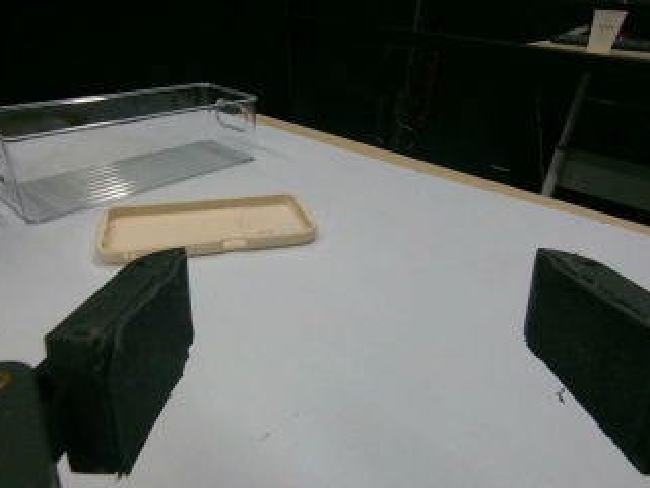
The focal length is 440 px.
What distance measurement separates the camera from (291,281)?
1.029ft

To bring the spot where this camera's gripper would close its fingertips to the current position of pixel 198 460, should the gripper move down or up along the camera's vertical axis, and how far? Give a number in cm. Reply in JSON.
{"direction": "down", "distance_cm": 8.6}

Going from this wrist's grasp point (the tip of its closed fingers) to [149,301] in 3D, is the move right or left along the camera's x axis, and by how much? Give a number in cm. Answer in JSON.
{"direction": "left", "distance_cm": 3.8}

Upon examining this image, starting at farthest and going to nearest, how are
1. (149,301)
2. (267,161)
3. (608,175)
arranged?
(608,175) > (267,161) > (149,301)

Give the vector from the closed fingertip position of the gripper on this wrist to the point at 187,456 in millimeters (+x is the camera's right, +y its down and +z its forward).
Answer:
(-68, 85, 79)

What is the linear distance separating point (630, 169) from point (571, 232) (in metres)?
1.389

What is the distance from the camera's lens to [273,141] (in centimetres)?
59.1

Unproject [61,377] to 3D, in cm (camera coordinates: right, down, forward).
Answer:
(-3.7, 1.9, 6.1)

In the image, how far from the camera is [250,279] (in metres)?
0.312

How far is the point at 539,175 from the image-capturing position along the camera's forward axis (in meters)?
1.833

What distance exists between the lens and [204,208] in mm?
399

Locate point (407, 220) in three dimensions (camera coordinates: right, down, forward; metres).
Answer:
(0.076, -0.022, 0.410)

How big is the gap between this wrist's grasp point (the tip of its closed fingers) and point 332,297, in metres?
0.189

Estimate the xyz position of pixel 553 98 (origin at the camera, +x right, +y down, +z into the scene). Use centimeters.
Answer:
(86.6, -55.1, 167.0)

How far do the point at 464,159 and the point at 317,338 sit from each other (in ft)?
6.247

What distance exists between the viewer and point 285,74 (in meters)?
1.549

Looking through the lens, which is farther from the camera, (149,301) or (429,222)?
(429,222)

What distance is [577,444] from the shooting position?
0.694 feet

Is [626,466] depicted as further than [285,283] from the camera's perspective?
No

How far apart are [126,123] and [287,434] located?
0.317 meters

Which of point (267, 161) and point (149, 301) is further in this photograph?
point (267, 161)

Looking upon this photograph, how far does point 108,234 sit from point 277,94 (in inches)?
52.06

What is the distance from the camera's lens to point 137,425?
2.74 inches

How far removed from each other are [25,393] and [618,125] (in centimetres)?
186.0

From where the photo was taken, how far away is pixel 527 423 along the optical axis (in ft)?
0.720

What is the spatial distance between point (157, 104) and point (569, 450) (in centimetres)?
50.7

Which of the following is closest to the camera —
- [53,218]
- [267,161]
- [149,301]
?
[149,301]
